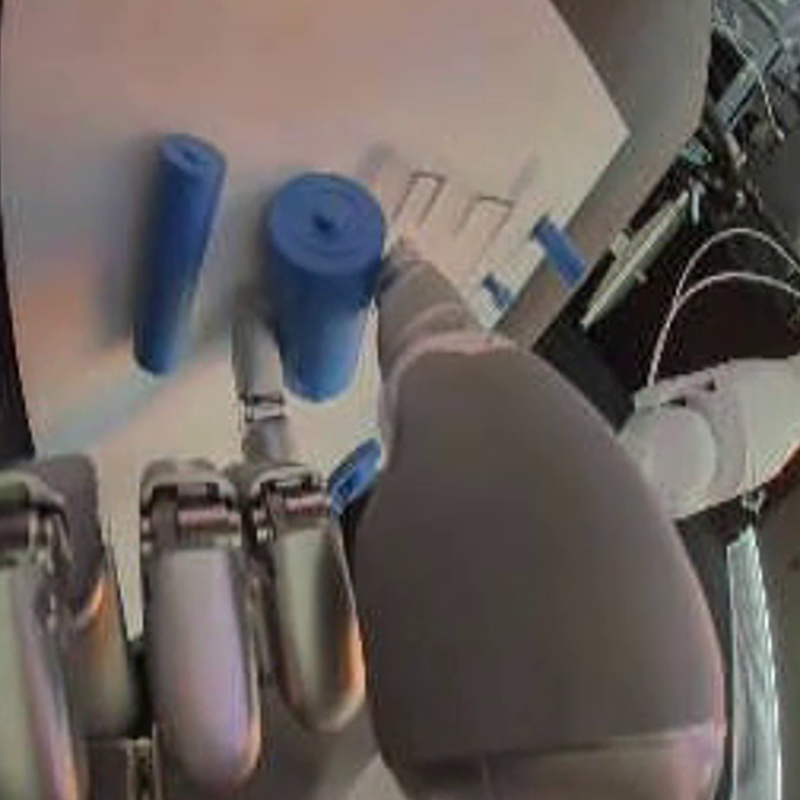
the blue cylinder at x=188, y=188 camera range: 7.5 centimeters.
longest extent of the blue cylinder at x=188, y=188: 4.8 centimeters.
